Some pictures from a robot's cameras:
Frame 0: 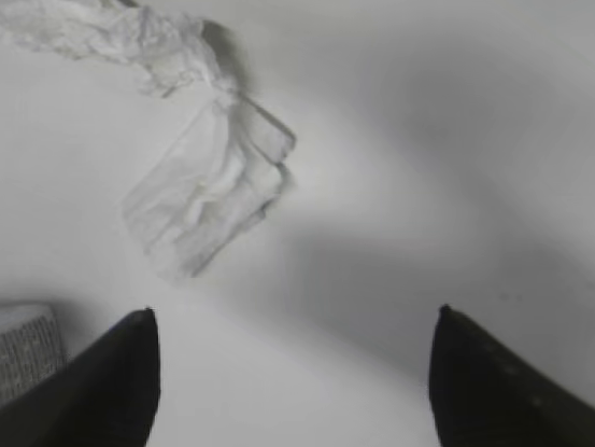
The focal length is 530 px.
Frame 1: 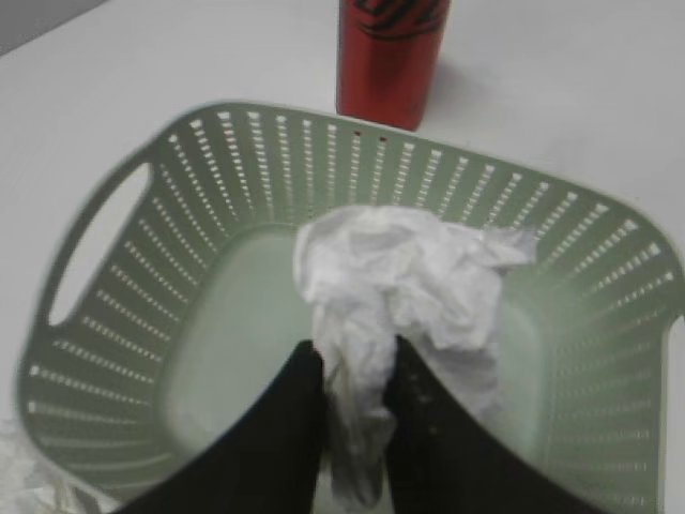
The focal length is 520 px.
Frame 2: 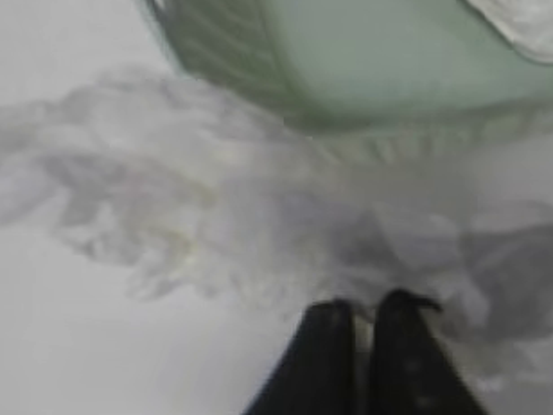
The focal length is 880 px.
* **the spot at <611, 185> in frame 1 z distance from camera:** 30.0 cm
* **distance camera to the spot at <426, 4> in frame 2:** 28.2 cm
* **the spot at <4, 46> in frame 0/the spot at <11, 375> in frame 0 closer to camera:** the spot at <11, 375> in frame 0
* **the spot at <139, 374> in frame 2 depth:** 27.5 cm
